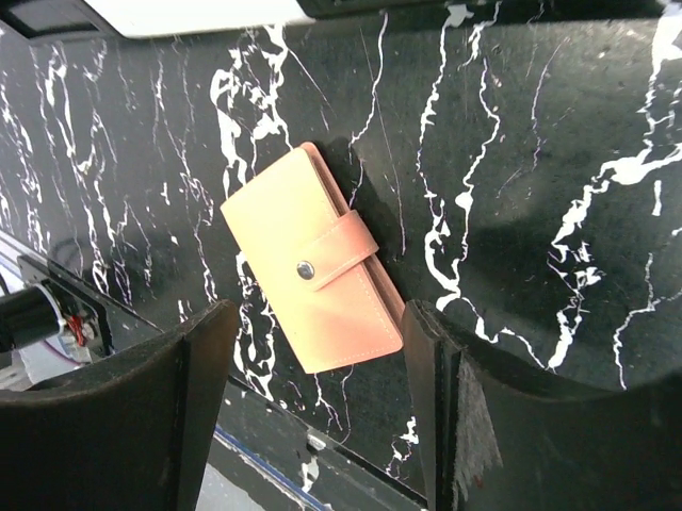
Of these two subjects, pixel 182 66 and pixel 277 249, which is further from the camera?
pixel 182 66

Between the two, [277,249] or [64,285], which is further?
[64,285]

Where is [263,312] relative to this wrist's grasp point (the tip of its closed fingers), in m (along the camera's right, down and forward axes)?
(-0.042, 0.018, 0.122)

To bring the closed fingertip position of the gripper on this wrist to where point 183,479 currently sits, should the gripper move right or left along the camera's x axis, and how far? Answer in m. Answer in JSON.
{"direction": "left", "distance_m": 0.028}

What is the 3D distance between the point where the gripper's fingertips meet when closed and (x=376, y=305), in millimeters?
47

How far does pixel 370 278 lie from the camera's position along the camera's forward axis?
0.190 meters

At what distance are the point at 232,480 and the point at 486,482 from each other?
36.7 centimetres

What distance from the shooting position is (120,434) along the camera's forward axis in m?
0.068

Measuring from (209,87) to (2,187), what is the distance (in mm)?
414

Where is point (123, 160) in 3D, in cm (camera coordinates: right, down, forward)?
(-16.4, -7.5, 31.2)

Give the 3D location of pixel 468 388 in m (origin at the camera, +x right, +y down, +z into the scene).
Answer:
(0.024, 0.024, 0.078)

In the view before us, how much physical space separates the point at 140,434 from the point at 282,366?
0.208 m

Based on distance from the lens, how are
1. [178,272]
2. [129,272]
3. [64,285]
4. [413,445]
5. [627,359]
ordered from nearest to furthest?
1. [627,359]
2. [413,445]
3. [178,272]
4. [129,272]
5. [64,285]

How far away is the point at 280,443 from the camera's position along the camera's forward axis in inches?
12.46

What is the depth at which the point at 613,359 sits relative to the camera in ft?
0.511

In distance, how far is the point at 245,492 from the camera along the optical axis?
1.214 ft

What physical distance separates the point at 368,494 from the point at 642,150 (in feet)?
0.812

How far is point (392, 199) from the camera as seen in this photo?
0.621 feet

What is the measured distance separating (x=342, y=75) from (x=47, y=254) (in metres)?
0.452

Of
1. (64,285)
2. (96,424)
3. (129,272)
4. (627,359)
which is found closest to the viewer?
(96,424)

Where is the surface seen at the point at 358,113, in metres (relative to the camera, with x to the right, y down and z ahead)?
(0.007, -0.065, 0.185)

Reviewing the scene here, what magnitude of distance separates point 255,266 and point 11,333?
1.206ft

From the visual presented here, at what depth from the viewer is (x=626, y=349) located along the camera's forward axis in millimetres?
152

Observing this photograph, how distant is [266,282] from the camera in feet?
0.737

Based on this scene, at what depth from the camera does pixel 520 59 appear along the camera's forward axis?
0.142 meters

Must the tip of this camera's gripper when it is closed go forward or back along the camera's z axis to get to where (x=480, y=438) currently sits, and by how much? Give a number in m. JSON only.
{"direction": "back", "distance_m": 0.077}

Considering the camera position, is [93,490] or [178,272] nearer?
[93,490]
